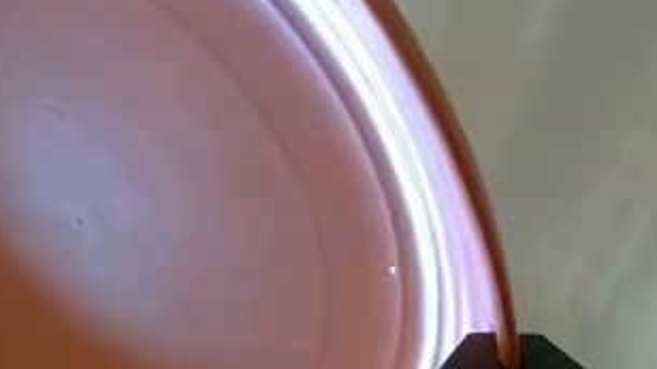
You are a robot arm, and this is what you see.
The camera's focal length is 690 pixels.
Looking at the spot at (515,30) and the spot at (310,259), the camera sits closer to the spot at (310,259).
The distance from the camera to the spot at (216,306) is 14.1 cm.
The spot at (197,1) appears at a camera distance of 11.3 cm.
